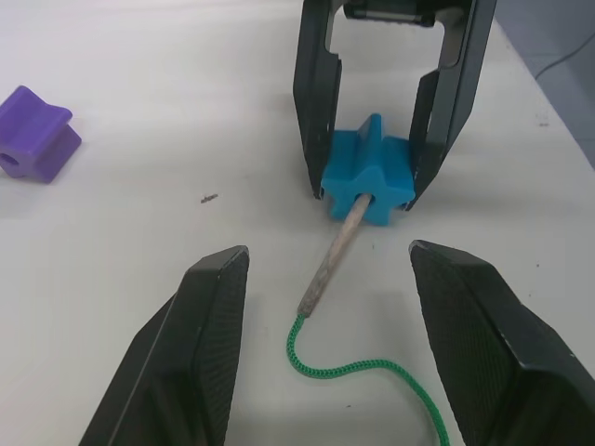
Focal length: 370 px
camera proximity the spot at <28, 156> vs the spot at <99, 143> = the spot at <28, 156>
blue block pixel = <367, 181>
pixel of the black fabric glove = no black fabric glove in this image
